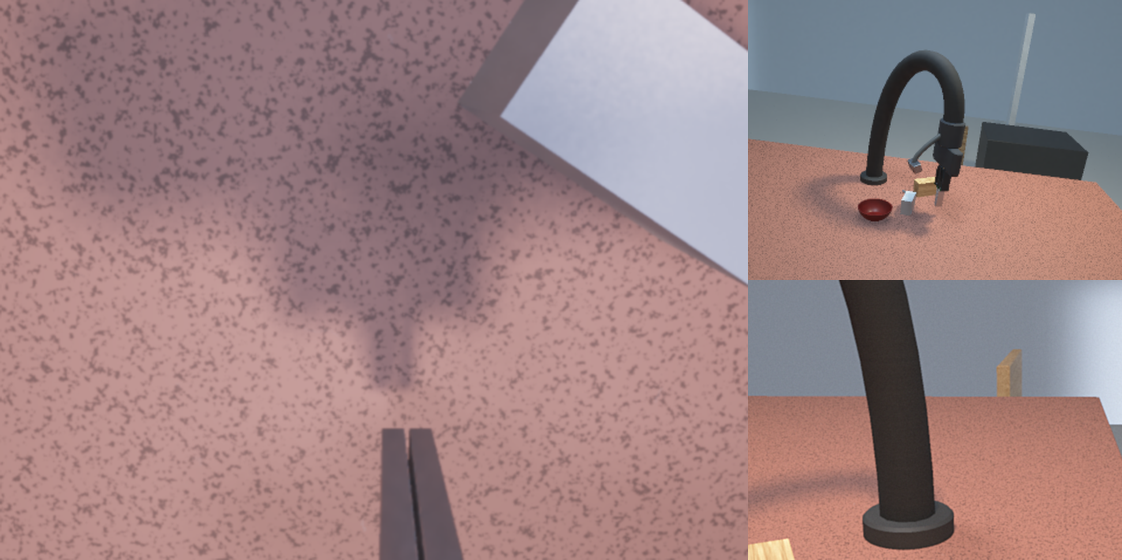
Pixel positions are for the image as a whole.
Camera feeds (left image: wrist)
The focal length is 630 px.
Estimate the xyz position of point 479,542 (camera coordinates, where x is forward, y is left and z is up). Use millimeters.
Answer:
(186, -31, -78)

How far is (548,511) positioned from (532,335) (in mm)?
57

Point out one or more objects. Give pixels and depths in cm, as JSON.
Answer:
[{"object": "block", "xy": [649, 116], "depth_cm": 10.5}]

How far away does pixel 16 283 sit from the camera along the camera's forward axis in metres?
0.156

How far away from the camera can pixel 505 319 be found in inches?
6.46

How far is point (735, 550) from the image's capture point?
190 millimetres

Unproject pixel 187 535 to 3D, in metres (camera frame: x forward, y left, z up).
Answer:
(0.182, 0.055, -0.076)

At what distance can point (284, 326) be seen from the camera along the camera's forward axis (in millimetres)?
162

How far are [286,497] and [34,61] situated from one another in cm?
12.9

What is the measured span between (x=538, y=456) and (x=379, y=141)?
0.098m

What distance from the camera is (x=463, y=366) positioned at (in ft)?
0.551

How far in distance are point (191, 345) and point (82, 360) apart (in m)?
0.029

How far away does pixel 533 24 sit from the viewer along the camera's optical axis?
0.392 feet

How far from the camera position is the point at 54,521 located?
179 mm

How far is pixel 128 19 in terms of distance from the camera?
0.138 meters
